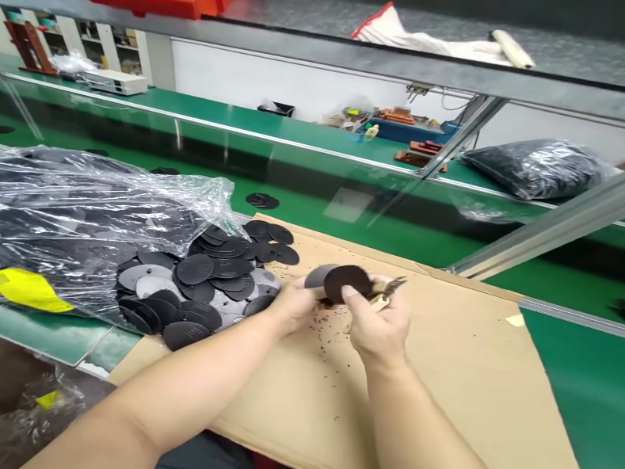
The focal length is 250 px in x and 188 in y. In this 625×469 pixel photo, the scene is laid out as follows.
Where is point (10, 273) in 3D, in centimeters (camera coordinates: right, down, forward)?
(-33.2, 5.7, 20.5)

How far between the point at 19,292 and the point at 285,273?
1.226 ft

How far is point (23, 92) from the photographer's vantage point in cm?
95.8

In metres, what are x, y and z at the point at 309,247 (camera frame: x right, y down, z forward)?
(-0.007, 0.035, 0.534)

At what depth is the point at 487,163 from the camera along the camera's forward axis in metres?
1.190

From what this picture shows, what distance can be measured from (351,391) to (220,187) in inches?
16.37

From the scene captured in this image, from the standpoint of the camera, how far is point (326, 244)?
1.816ft

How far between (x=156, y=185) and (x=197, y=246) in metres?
0.148

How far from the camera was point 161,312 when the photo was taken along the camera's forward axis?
28.9cm

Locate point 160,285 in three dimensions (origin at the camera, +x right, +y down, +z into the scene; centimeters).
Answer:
(-21.6, 9.7, 31.8)

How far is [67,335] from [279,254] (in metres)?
0.368

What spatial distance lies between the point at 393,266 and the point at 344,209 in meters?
1.161

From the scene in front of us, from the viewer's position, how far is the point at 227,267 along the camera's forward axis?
36.9cm

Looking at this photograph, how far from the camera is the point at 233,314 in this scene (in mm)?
349

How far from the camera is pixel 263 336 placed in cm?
30.1

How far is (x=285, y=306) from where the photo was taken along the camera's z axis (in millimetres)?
334

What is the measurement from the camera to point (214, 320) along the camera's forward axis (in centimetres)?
32.5
